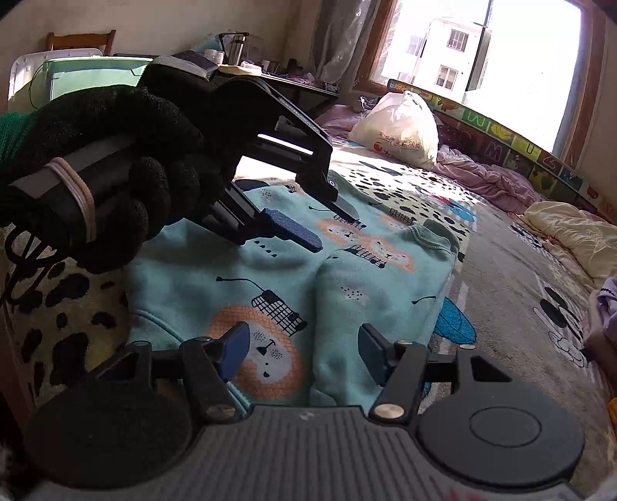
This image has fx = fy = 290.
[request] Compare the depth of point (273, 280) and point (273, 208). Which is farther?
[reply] point (273, 208)
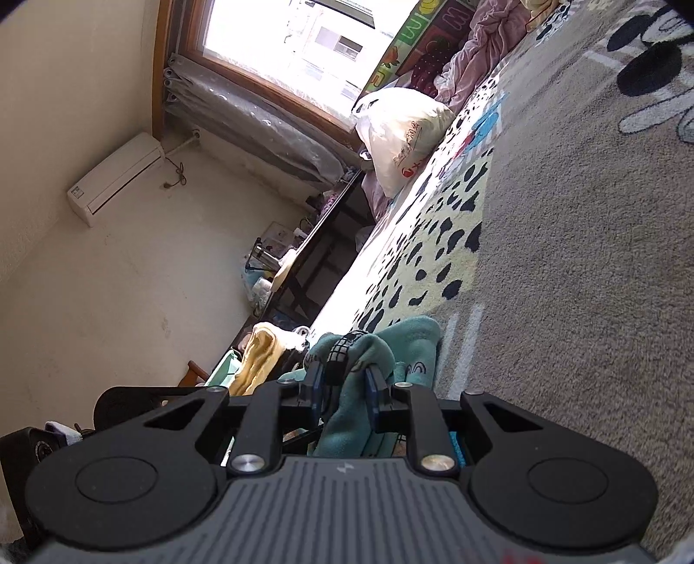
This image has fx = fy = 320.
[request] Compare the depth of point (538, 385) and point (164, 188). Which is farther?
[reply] point (164, 188)
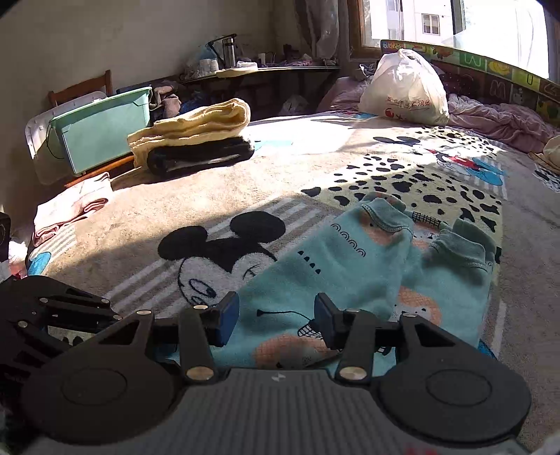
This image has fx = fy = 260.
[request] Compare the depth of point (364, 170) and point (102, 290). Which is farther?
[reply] point (364, 170)
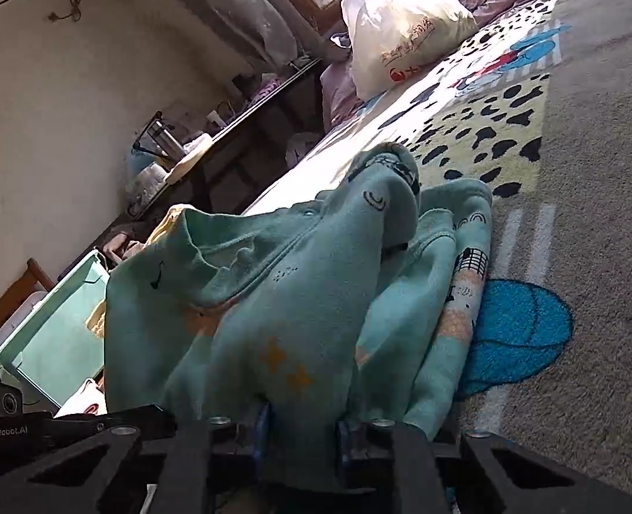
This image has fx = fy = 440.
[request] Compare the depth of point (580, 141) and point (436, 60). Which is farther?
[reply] point (436, 60)
